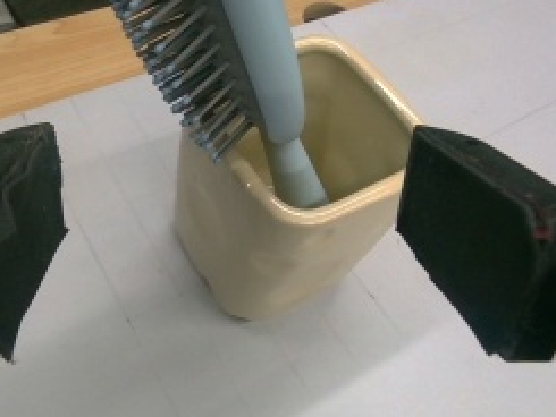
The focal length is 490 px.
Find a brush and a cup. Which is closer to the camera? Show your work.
Brush: at (225, 32), depth ≈ 12.5 cm
Cup: at (282, 214), depth ≈ 16.3 cm
Compare the depths: 12.5 < 16.3
Closer to the camera: brush
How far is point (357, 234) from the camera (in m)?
0.193
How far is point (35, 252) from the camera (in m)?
0.091
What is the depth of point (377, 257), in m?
0.283
